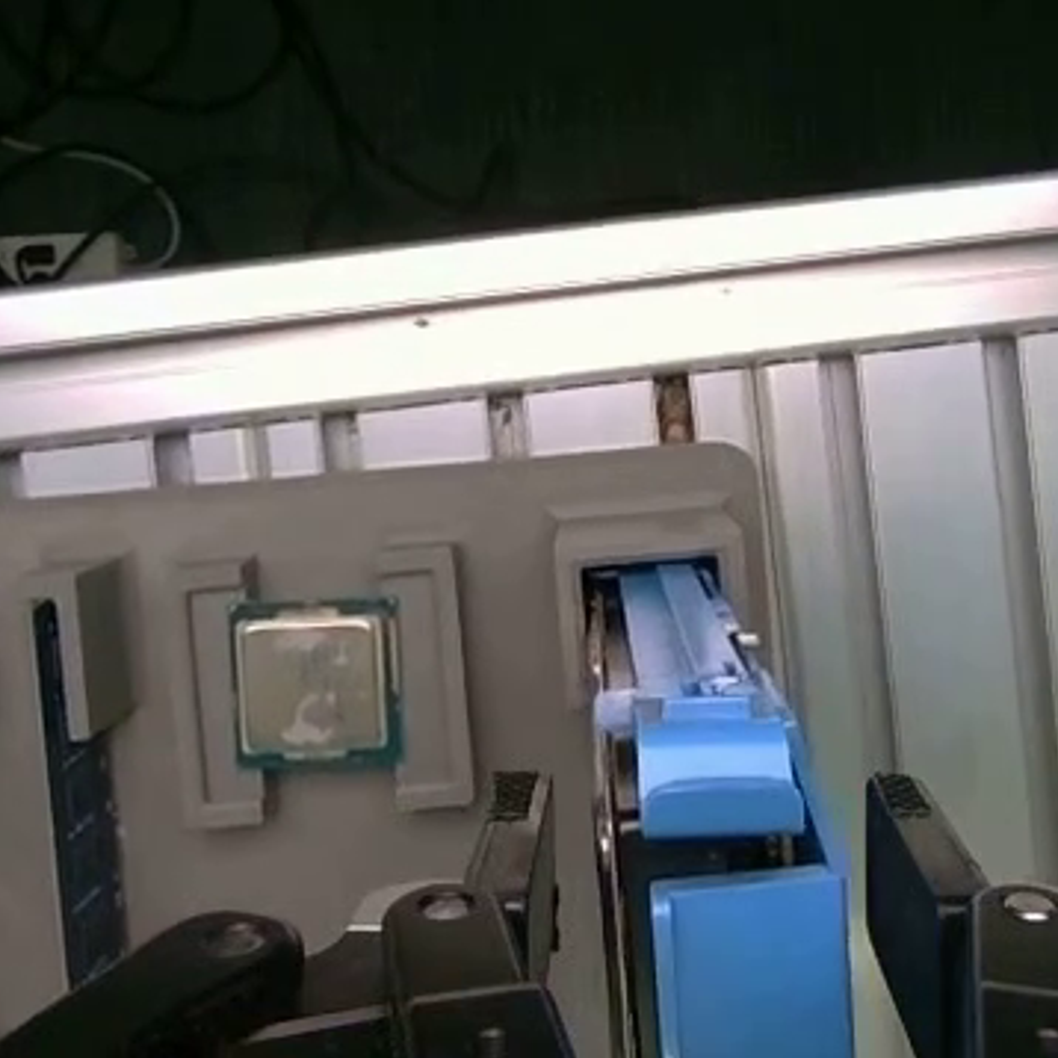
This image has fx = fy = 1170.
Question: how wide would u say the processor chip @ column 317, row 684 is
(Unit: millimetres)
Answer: 35

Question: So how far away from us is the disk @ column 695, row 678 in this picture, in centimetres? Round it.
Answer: 16

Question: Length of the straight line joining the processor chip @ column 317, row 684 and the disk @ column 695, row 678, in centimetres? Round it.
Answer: 13

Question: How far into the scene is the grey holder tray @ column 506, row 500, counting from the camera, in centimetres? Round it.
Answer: 27

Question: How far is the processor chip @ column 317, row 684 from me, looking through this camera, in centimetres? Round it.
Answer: 26

